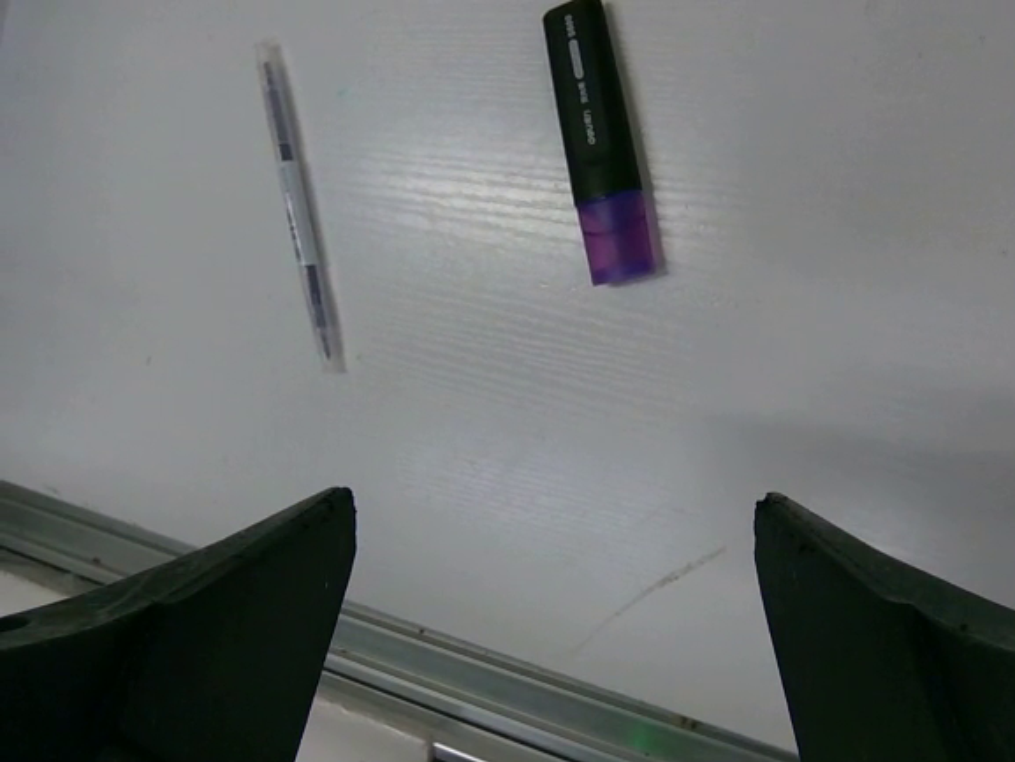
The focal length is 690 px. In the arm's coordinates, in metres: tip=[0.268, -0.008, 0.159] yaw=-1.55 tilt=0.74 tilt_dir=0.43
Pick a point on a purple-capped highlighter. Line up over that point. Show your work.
Purple-capped highlighter: pixel (604, 171)
Where the gripper would land: (690, 394)
Offset right in the picture ≈ -0.032 m
Offset up in the picture ≈ 0.087 m
Picture right, in the arm's axes = (cos(yaw), sin(yaw)) = (cos(-1.55), sin(-1.55)) = (0.021, -1.000)
Picture up, in the arm's axes = (-sin(yaw), cos(yaw)) = (1.000, 0.021)
Move = offset right · picture right + offset up · picture up = -0.032 · (0.021, -1.000) + 0.087 · (1.000, 0.021) = (0.086, 0.034) m
Goal = tip + move = (0.268, -0.008) + (0.086, 0.034) = (0.354, 0.026) m
Length of the move = √(0.086² + 0.034²) = 0.092 m
Already lined up (within 0.02 m)? 0.092 ≥ 0.02, so no
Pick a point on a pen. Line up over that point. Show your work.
Pen: pixel (275, 87)
Where the gripper would land: (690, 394)
Offset right in the picture ≈ -0.198 m
Offset up in the picture ≈ 0.135 m
Picture right, in the arm's axes = (cos(yaw), sin(yaw)) = (cos(-1.55), sin(-1.55)) = (0.021, -1.000)
Picture up, in the arm's axes = (-sin(yaw), cos(yaw)) = (1.000, 0.021)
Move = offset right · picture right + offset up · picture up = -0.198 · (0.021, -1.000) + 0.135 · (1.000, 0.021) = (0.131, 0.201) m
Goal = tip + move = (0.268, -0.008) + (0.131, 0.201) = (0.399, 0.193) m
Length of the move = √(0.131² + 0.201²) = 0.240 m
Already lined up (within 0.02 m)? 0.240 ≥ 0.02, so no
